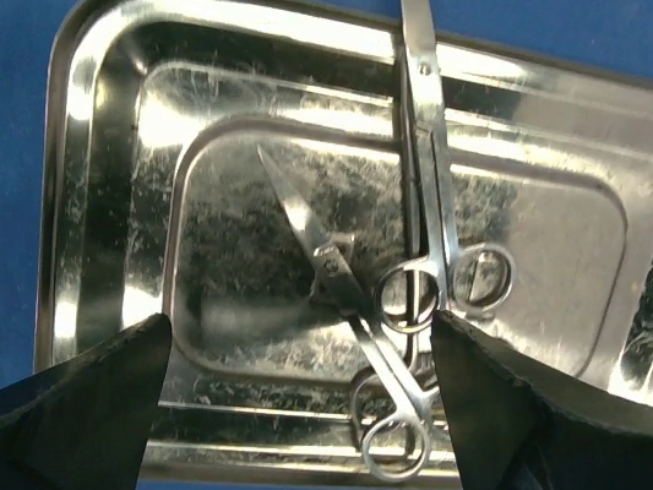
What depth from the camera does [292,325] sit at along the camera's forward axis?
0.175 metres

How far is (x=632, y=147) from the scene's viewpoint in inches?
7.02

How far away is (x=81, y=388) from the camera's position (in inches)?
3.68

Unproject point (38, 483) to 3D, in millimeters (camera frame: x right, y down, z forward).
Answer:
(-48, 40, 79)

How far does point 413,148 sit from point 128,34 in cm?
9.7

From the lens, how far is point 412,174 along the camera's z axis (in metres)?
0.166

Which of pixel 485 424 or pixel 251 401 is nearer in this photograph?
pixel 485 424

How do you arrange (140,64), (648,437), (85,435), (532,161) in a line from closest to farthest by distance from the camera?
(648,437), (85,435), (140,64), (532,161)

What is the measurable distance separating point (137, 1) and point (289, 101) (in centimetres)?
5.4

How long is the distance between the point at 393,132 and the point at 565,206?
0.073 metres

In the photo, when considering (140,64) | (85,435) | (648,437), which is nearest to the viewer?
(648,437)

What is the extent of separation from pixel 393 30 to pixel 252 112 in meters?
0.053

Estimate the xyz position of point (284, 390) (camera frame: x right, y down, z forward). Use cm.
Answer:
(-1.6, 5.5, 18.1)

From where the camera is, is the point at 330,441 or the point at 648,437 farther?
the point at 330,441

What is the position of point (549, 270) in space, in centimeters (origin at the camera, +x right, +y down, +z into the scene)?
(8.7, 1.0, 18.5)

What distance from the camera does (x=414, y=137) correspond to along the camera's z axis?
0.531 ft

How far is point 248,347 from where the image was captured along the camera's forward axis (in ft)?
0.574

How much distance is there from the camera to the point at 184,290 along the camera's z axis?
16.7cm

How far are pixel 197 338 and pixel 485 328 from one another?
0.110 m

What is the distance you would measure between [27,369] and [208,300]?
0.068m

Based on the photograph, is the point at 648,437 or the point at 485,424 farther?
the point at 485,424

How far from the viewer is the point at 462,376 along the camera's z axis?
0.119 metres

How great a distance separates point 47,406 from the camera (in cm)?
8.2
